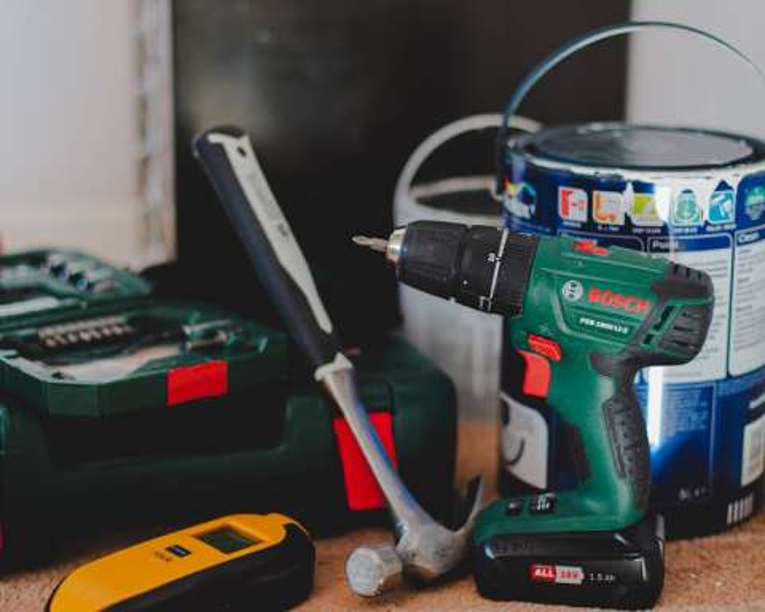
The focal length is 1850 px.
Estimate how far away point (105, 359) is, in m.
1.154
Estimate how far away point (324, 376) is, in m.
1.140
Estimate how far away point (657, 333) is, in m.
1.038
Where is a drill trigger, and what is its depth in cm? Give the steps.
Pixel: (536, 375)
Edge pixels: (531, 353), (542, 397)
Apparent size = sqrt((542 - 531)**2 + (397 - 353)**2) = 45 px
Physical size ~ 2.8 cm
Depth = focal length * physical size / apparent size = 1850 * 2.8 / 45 = 115.1 cm
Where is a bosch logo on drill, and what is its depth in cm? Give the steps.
Pixel: (617, 300)
Edge pixels: (587, 294), (649, 308)
Apparent size = sqrt((649 - 587)**2 + (308 - 294)**2) = 64 px
Physical size ~ 3.6 cm
Depth = focal length * physical size / apparent size = 1850 * 3.6 / 64 = 104.1 cm
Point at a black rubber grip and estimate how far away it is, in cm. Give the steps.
Pixel: (266, 249)
Edge pixels: (209, 131), (327, 360)
Apparent size = sqrt((327 - 209)**2 + (360 - 131)**2) = 258 px
Physical size ~ 16.0 cm
Depth = focal length * physical size / apparent size = 1850 * 16.0 / 258 = 114.7 cm
